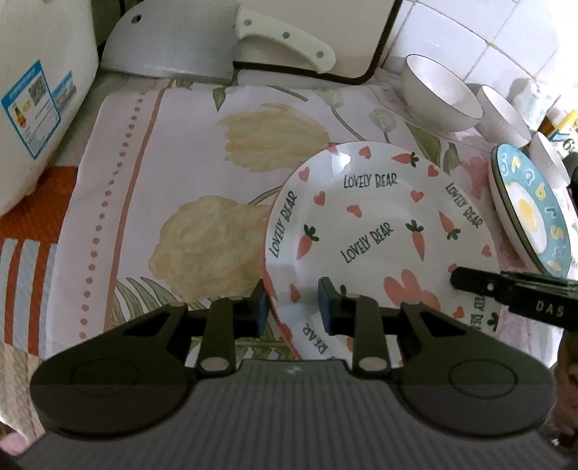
Out of the surface at (265, 39) and the surface at (93, 139), the one further from the camera is the surface at (265, 39).
The nearer to the camera, of the surface at (362, 227) and the surface at (221, 334), is the surface at (221, 334).
Relative to the camera, the surface at (271, 278) sits at a depth of 0.152 m.
The camera sees the surface at (208, 349) at a depth of 0.068 m.
The range from the camera to the surface at (272, 161) is 0.216 m.
